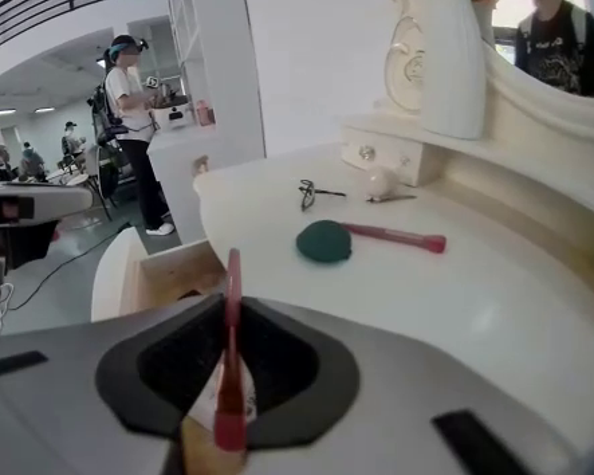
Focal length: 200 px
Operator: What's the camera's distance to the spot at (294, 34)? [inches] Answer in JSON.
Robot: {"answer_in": 18.9}
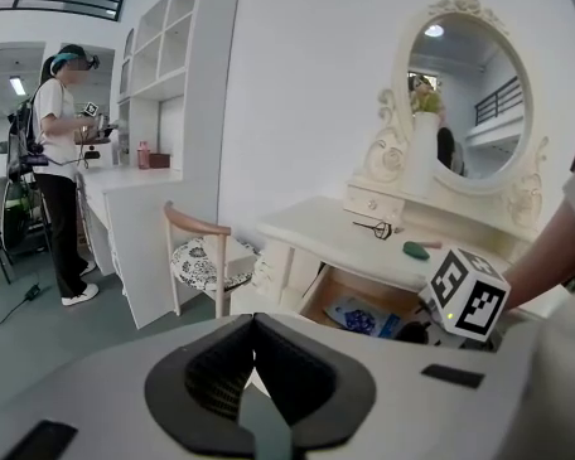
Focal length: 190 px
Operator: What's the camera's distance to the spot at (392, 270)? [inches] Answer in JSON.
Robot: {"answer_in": 11.5}
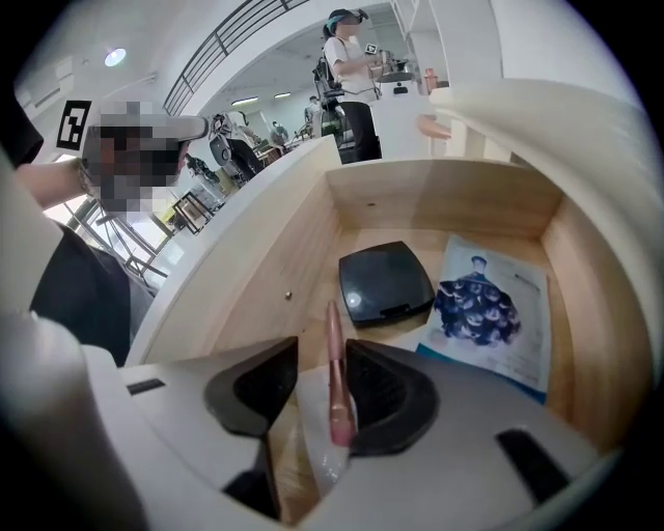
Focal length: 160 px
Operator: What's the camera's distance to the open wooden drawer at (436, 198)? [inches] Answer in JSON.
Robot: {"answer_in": 4.8}
